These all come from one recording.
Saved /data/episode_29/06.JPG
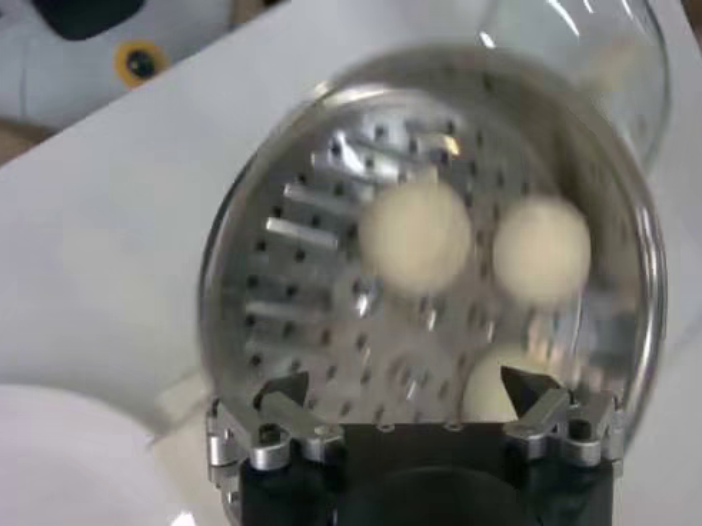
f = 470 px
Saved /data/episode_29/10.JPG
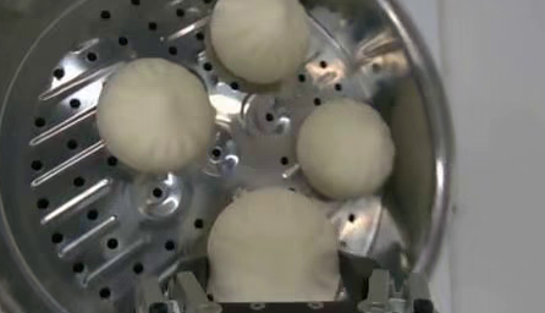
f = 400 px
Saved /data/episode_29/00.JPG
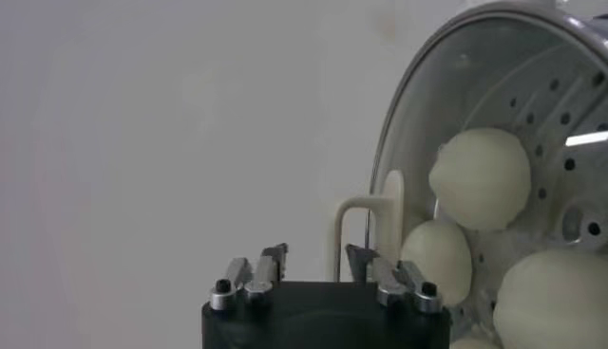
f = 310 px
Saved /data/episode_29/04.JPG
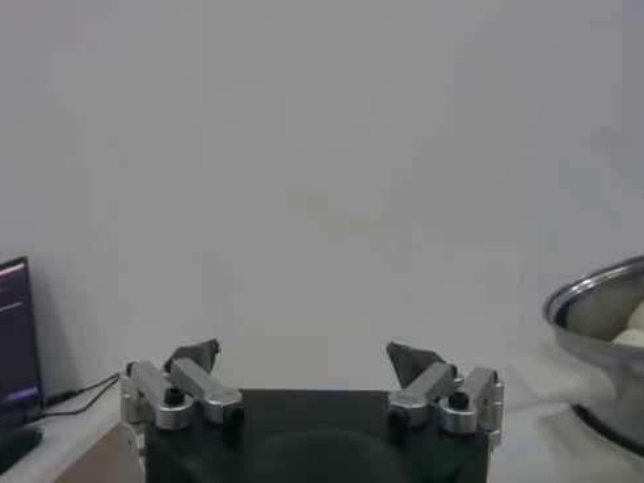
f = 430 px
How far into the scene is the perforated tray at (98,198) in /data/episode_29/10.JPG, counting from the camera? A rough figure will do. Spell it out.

two hundred fifty-eight millimetres

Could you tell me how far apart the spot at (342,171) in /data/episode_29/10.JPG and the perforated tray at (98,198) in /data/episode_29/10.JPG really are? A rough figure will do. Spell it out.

one hundred sixty-five millimetres

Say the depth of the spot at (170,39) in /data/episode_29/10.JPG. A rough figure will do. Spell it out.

three hundred millimetres

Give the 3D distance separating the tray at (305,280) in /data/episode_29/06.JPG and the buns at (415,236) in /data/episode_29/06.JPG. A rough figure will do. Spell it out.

seventy-six millimetres

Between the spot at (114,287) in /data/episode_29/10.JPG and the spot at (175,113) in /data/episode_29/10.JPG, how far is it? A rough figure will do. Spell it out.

one hundred eighteen millimetres

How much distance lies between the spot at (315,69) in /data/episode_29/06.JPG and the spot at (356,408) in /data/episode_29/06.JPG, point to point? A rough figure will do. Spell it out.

three hundred thirteen millimetres

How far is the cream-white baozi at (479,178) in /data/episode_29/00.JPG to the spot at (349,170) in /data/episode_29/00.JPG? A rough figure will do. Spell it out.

three hundred twenty-three millimetres

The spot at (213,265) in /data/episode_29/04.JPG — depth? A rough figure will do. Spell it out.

six hundred ninety-three millimetres

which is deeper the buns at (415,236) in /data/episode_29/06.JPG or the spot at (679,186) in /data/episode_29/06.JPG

the spot at (679,186) in /data/episode_29/06.JPG

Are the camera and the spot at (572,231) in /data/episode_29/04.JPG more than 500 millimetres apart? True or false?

true

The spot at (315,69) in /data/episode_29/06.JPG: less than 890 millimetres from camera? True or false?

true

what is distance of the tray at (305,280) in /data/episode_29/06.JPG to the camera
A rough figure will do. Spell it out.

three hundred one millimetres

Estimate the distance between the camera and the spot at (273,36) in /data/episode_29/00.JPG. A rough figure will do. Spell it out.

five hundred thirty-four millimetres

